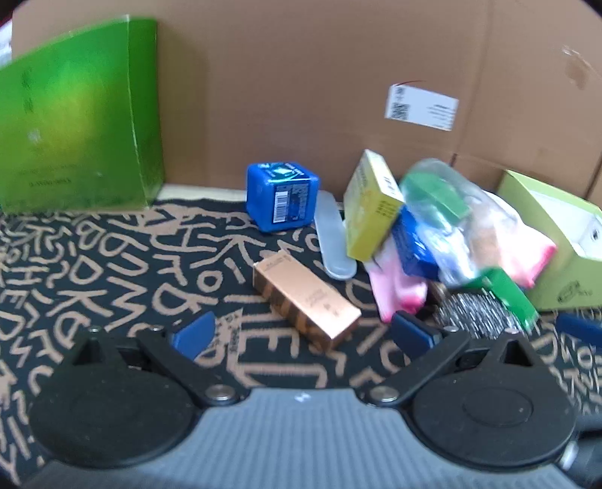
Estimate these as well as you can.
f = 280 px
1. how far away is the spot at (x=164, y=136) from the spot at (x=492, y=297)
(Unit: centimetres) Leave out the unit.
36.4
2. The spot at (x=492, y=297) vs the spot at (x=164, y=136), which is nearer the lens?
spot at (x=492, y=297)
3. The spot at (x=478, y=140) is less than 10 centimeters from camera, true? Answer yes or no.
no
4. Would you say the spot at (x=93, y=213) is behind the spot at (x=332, y=296), depth-wise, from the camera's view? Answer yes or no.
yes
